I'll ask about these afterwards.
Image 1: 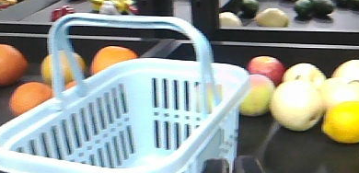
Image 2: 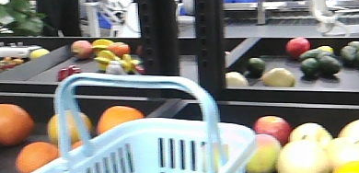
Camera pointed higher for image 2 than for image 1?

yes

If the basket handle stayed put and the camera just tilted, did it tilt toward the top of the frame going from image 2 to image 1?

no

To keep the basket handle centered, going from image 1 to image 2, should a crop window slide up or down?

down

